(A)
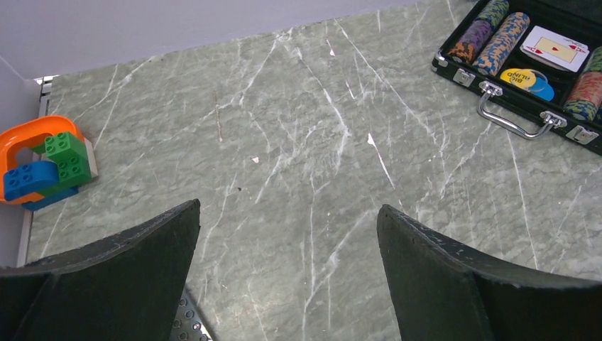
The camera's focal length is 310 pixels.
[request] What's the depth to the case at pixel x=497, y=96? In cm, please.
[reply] 48.0
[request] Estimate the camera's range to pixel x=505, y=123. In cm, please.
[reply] 47.1
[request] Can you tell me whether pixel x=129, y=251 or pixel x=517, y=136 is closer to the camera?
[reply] pixel x=129, y=251
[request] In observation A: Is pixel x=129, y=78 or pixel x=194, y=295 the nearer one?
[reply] pixel x=194, y=295
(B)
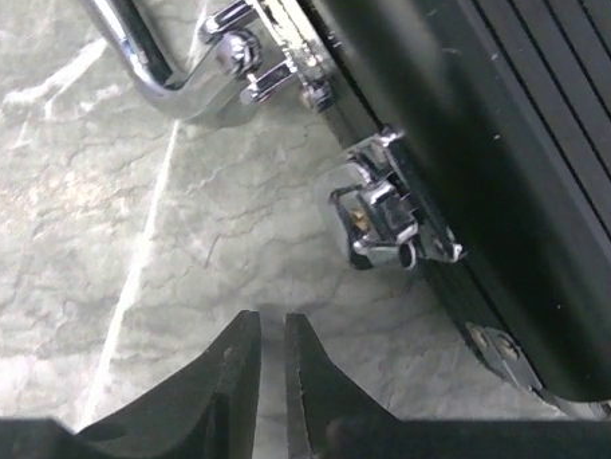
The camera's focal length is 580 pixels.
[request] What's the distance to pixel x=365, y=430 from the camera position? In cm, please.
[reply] 3.4
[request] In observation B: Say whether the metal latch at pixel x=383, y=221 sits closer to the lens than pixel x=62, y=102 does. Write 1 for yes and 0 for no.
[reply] 1
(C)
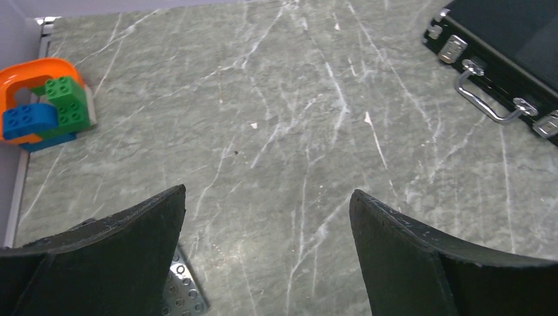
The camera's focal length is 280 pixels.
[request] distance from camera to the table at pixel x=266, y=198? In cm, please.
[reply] 39.1
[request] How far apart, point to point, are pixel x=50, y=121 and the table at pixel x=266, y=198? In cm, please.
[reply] 30.1
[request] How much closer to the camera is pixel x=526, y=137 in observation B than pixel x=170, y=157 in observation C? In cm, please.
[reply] 31.6
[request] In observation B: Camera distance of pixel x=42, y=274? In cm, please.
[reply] 14.7
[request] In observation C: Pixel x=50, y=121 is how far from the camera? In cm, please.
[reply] 36.8
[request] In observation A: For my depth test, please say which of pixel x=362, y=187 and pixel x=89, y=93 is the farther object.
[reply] pixel x=89, y=93
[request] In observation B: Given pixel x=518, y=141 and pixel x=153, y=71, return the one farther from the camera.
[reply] pixel x=153, y=71
